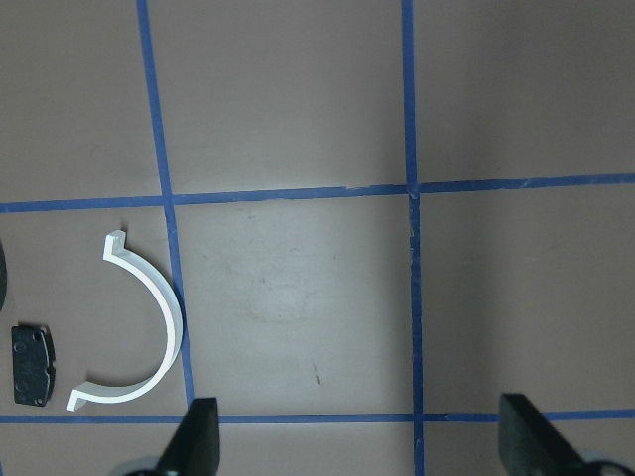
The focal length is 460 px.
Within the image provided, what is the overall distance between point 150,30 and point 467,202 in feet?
1.10

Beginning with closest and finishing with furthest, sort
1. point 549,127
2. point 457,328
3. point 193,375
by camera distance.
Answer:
1. point 549,127
2. point 457,328
3. point 193,375

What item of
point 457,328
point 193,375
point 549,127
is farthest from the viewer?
point 193,375

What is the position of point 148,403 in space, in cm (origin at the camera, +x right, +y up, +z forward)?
(-18.7, -17.8, 50.1)

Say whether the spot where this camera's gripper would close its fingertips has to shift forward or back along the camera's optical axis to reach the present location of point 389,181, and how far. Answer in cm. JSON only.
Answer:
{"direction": "forward", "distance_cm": 27.6}

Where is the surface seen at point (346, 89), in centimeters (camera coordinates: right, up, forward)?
(2.4, 13.8, 42.2)

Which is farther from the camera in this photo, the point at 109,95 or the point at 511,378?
the point at 511,378

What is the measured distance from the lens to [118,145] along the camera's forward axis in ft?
1.47

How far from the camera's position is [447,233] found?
44.2 cm

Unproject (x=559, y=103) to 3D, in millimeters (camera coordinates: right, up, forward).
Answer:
(214, 122, 412)

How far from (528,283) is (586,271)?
0.06 metres

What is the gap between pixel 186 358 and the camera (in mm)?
488

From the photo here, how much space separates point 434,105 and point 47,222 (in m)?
0.40

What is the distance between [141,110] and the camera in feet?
1.44

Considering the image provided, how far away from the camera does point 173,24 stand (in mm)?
422

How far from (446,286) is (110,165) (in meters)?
0.35

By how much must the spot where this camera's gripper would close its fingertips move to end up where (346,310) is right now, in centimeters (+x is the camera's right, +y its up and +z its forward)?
(1.4, -1.4, 30.5)

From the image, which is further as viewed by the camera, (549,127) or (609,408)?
(609,408)

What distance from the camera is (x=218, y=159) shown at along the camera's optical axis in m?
0.44

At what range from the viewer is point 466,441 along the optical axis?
0.48 metres

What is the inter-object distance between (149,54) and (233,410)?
0.37 meters

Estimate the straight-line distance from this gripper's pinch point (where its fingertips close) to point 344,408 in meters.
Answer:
0.35

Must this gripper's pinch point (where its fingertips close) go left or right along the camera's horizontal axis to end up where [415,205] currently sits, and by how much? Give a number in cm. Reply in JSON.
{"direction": "right", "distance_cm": 7.8}

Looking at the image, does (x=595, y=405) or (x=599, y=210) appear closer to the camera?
(x=599, y=210)

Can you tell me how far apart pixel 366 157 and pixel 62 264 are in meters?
0.33

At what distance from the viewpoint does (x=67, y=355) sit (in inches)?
19.57

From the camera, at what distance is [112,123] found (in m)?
0.44
